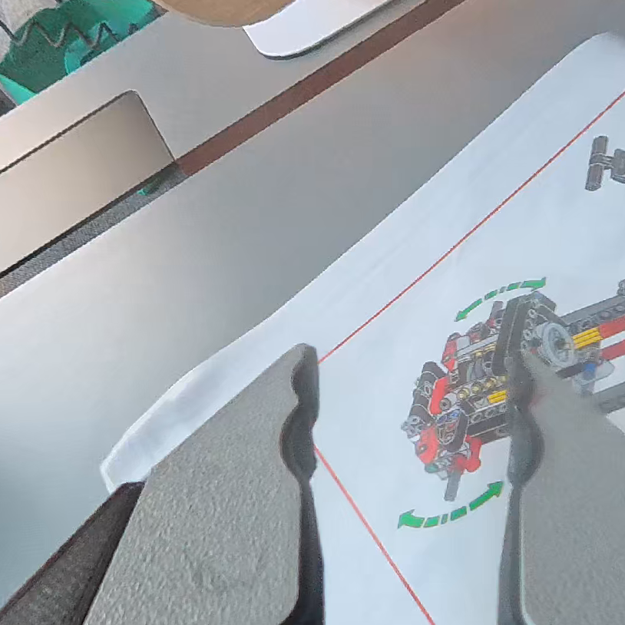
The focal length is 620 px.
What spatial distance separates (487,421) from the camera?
188 mm

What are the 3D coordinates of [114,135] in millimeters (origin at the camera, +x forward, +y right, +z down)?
(411, -109, -98)

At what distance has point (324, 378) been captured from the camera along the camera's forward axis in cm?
23.1

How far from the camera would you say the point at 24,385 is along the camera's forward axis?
0.310 m

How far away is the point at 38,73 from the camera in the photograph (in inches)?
66.47

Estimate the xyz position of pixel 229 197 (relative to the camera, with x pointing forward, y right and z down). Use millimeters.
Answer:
(331, -36, -53)

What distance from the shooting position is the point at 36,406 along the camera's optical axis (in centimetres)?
29.8

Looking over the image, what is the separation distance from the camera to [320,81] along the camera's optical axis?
36.1 cm

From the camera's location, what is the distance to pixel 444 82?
1.039ft

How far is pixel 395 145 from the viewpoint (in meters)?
0.304

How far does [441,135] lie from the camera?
29.5cm
